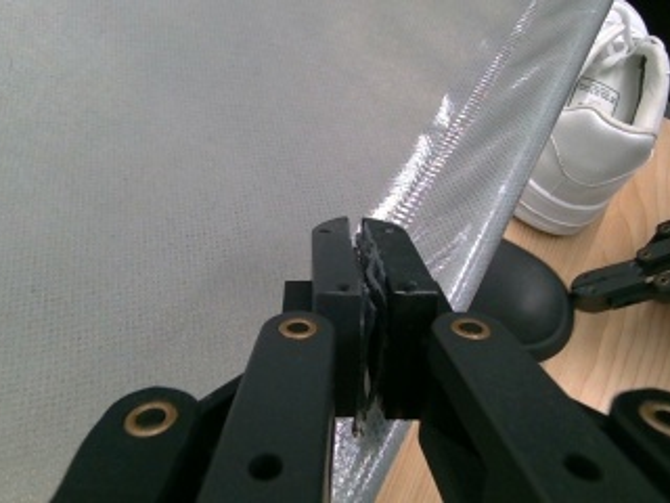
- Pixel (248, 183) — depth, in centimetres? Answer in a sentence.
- The distance between the lens and pixel (248, 183) is 13.1 centimetres.
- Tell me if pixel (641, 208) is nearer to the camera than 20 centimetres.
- no
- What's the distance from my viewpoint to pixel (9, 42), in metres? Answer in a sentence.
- The range from the camera to pixel (9, 42) is 0.129 metres.
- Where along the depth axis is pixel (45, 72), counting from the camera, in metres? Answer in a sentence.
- Pixel (45, 72) lies at roughly 0.128 metres from the camera.
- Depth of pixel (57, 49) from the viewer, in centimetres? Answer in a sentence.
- Pixel (57, 49) has a depth from the camera of 13.1 centimetres.
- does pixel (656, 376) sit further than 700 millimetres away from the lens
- no
